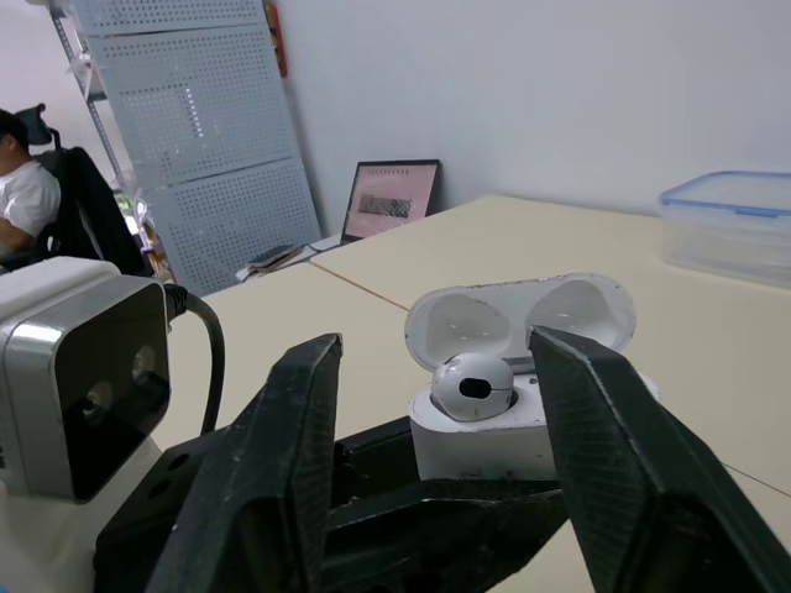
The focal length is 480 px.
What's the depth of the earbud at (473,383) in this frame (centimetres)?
10.2 centimetres
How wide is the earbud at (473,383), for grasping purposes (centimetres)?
1.7 centimetres
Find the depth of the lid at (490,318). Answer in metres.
0.111 metres
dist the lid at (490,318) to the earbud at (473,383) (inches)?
0.7 inches
